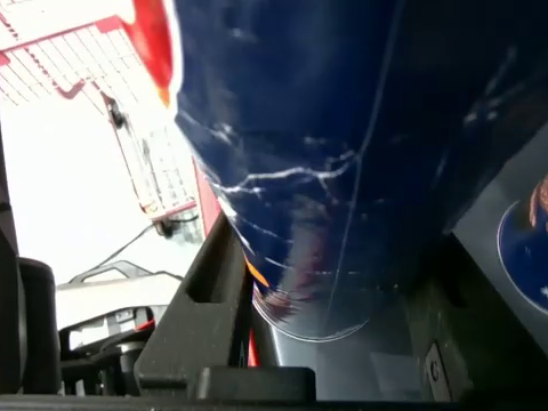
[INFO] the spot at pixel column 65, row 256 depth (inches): 46.0
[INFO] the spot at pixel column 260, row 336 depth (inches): 6.9
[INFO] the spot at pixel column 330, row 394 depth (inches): 6.3
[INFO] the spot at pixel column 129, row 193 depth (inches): 46.1
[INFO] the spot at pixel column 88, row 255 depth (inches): 45.6
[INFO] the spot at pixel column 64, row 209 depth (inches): 47.3
